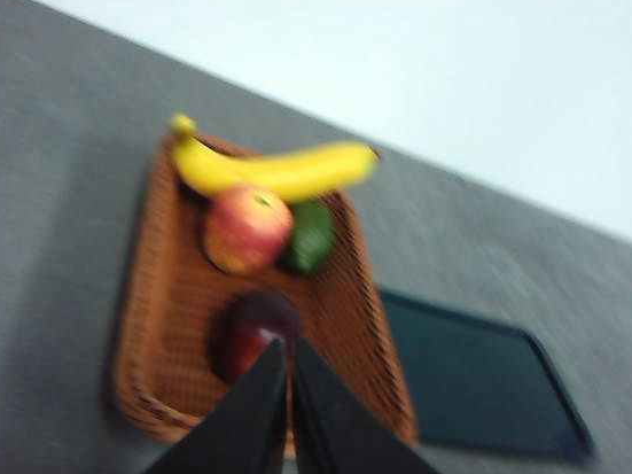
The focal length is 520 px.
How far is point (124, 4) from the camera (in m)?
0.648
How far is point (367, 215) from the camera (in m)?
0.640
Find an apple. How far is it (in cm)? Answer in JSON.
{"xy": [249, 222], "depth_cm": 40.2}
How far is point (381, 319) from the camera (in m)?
0.409
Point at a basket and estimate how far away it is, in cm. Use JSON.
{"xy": [168, 388], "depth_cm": 34.1}
